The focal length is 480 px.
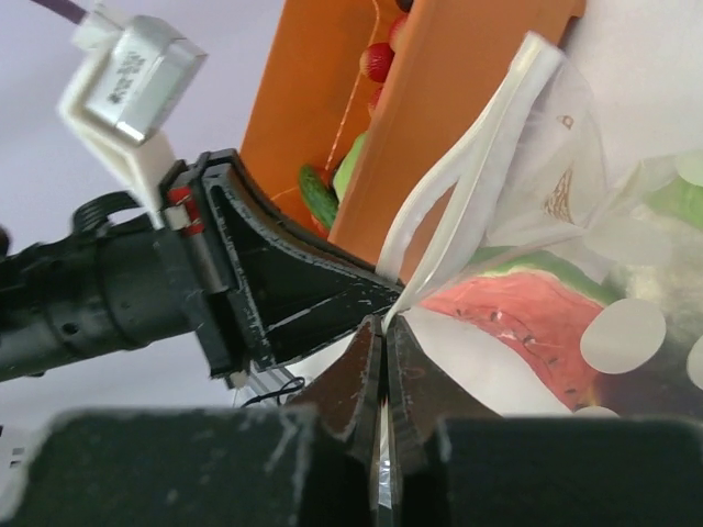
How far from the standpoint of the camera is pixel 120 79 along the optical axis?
17.5cm

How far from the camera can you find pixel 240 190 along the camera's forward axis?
201mm

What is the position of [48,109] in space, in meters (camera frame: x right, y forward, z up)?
(-0.421, 0.683, 0.215)

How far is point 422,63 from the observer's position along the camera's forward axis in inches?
11.80

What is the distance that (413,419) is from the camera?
71mm

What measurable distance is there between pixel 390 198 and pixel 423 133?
50 millimetres

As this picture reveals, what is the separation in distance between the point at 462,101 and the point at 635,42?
0.14m

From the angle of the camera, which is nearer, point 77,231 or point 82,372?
point 77,231

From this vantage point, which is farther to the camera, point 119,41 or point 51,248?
point 51,248

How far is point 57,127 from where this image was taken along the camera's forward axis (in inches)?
26.96

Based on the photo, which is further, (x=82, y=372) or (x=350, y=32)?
(x=82, y=372)

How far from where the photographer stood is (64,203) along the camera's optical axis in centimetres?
69.1

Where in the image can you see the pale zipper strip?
(472, 187)

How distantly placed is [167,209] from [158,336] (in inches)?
2.50

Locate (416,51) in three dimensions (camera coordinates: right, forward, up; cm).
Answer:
(4.0, 29.4, 13.4)

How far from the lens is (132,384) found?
2.627 ft

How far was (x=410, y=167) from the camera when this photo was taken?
33.1 centimetres

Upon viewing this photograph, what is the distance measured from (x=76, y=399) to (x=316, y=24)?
665mm
